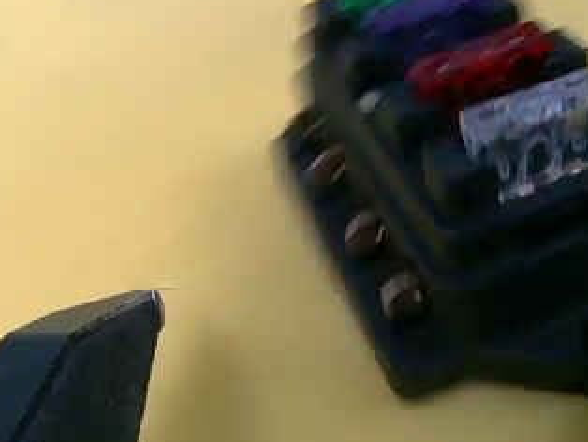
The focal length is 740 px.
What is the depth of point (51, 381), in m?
0.068
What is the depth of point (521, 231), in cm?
9.5
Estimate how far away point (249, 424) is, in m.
0.105
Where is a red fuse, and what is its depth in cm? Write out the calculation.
Location: (497, 64)
Edges: (416, 94), (553, 44)
Size in the image = √((553 − 416)² + (94 − 44)²) = 146 px
Real size ≈ 2.1 cm
Distance from the camera = focal length × real size / size in the image = 740 × 2.1 / 146 = 10.6 cm
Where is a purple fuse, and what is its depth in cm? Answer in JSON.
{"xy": [454, 12], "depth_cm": 11.6}
